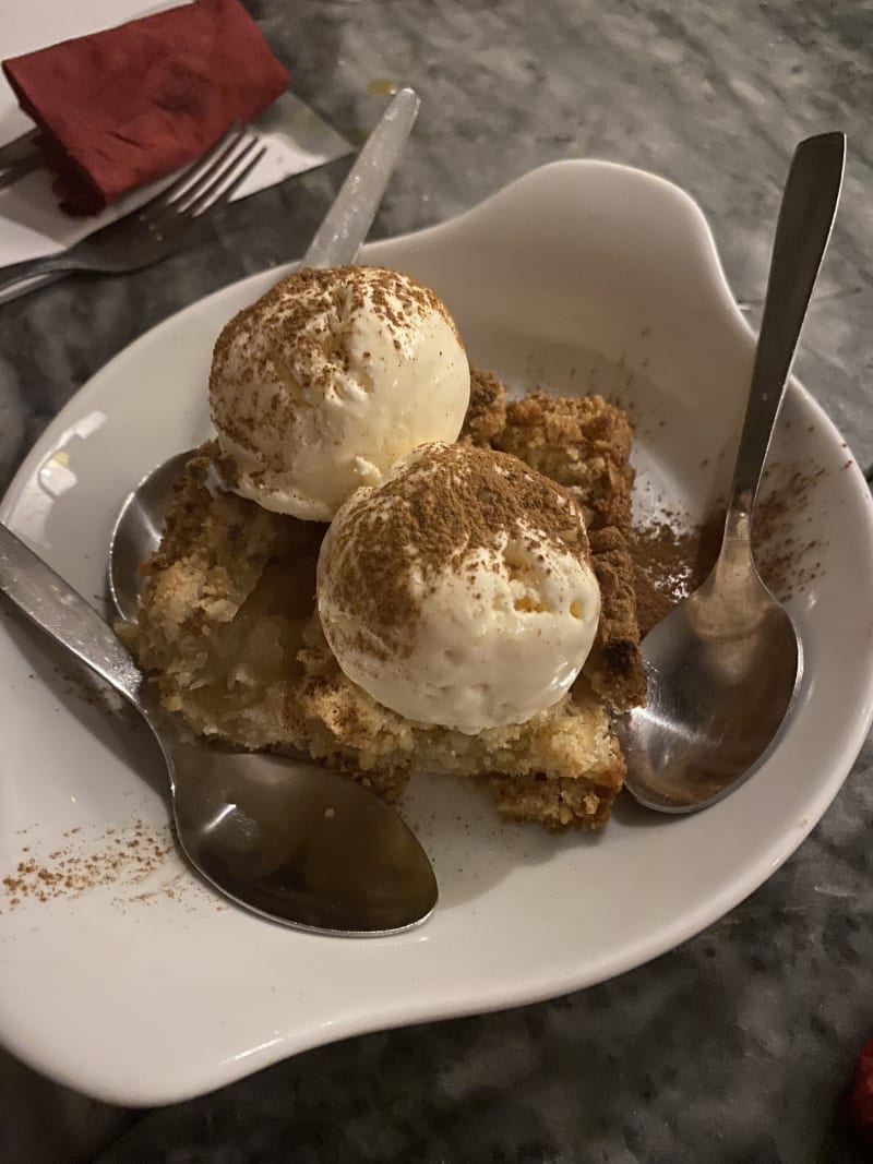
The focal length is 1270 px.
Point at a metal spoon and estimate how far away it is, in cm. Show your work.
Location: (736, 612)
Edge pixels: (684, 808), (824, 138)
Size in the image = √((824 - 684)² + (808 - 138)²) = 684 px
True size ≈ 14.7 cm
Depth = focal length × true size / size in the image = 1270 × 14.7 / 684 = 27.3 cm
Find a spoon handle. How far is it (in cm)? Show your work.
Location: (788, 297)
Edge pixels: (729, 524), (830, 133)
Size in the image = √((830 - 729)² + (524 - 133)²) = 404 px
True size ≈ 9.1 cm
Depth = focal length × true size / size in the image = 1270 × 9.1 / 404 = 28.6 cm
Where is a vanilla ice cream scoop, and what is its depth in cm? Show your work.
Location: (458, 588)
Edge pixels: (378, 486), (550, 705)
Size in the image = √((550 - 378)² + (705 - 486)²) = 278 px
True size ≈ 5.4 cm
Depth = focal length × true size / size in the image = 1270 × 5.4 / 278 = 24.7 cm
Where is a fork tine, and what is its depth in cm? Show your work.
Location: (201, 181)
Edge pixels: (151, 226), (253, 136)
Size in the image = √((253 - 151)² + (226 - 136)²) = 136 px
True size ≈ 4.1 cm
Depth = focal length × true size / size in the image = 1270 × 4.1 / 136 = 38.3 cm
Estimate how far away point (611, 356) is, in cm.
32.2
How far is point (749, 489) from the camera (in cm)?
28.5
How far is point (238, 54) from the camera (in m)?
0.386
